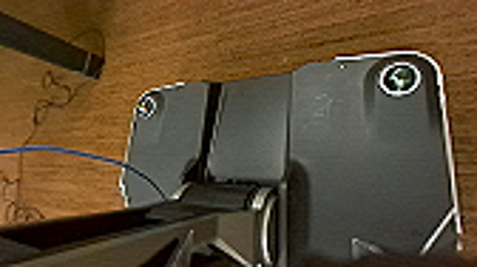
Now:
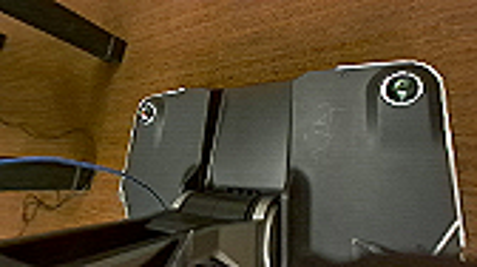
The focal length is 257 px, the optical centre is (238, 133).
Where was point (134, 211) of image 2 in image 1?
[134, 202]
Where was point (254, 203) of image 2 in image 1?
[253, 192]
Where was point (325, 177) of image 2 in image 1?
[322, 168]
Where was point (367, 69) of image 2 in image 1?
[364, 61]
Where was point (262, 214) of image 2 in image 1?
[261, 203]
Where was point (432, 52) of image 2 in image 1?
[433, 44]
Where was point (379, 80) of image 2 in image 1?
[376, 72]
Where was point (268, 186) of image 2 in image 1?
[266, 177]
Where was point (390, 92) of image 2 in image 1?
[387, 82]
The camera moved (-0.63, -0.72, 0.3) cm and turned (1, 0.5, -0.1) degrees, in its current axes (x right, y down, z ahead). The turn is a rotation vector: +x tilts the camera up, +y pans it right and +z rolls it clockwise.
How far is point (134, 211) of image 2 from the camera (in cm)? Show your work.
In image 1: (134, 202)
Lens distortion: small
Corrected for the turn = (134, 202) rotated by (-1, -0.5, 0.1) degrees = (131, 207)
Disparity in y = 207 - 211 = -4 px, too small to triangulate
Depth ~ 59.4 cm
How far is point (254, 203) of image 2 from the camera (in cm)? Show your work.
In image 1: (253, 192)
Lens distortion: small
Corrected for the turn = (253, 192) rotated by (-1, -0.5, 0.1) degrees = (251, 197)
Disparity in y = 197 - 203 = -6 px, too small to triangulate
Depth ~ 38.8 cm
